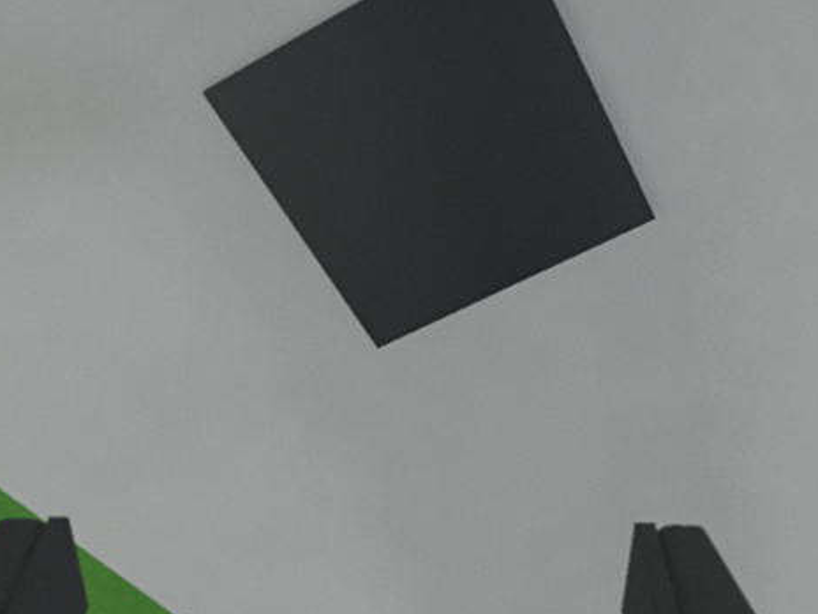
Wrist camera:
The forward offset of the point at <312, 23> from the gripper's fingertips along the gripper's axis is 15.6 centimetres.
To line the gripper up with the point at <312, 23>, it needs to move 1.7 centimetres left.
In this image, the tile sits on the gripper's right.
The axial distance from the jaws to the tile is 15.4 centimetres.
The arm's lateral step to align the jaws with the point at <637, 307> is 6.4 centimetres right.
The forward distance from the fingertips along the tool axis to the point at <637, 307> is 15.8 centimetres.
